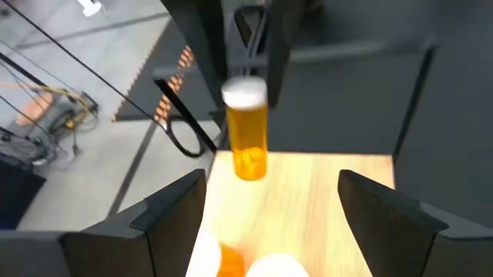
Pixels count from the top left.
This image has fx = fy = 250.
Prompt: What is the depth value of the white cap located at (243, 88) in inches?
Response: About 5.3 inches

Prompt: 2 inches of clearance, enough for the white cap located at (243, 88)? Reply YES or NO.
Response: YES

